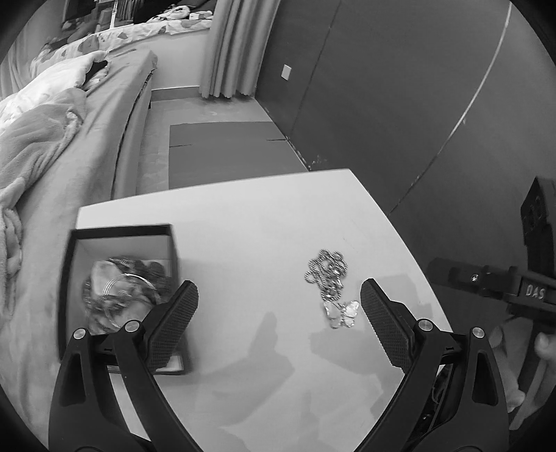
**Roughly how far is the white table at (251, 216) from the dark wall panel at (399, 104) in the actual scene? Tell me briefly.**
Straight line: 65.8 cm.

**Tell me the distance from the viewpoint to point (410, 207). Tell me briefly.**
Roughly 61.5 cm from the viewpoint.

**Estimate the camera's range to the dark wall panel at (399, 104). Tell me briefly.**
55.2 cm from the camera.

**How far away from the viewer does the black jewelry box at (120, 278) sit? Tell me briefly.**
Around 14.0 cm.

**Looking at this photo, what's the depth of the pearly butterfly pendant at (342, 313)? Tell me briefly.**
21.0 cm or so.

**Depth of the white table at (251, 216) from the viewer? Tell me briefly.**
It's roughly 26.0 cm from the lens.

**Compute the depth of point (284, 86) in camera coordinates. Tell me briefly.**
Point (284, 86) sits about 115.3 cm away.

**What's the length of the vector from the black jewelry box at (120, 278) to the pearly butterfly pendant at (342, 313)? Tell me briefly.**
Estimated: 22.1 cm.

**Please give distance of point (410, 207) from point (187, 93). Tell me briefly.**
Somewhere around 164.5 cm.

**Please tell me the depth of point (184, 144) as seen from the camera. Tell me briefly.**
Its depth is about 100.8 cm.

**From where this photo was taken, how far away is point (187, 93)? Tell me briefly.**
132.6 cm, roughly.

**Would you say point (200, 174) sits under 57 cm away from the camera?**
no

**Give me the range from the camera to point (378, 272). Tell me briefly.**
It's about 25.4 cm away.

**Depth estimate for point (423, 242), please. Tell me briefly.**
58.2 cm or so.

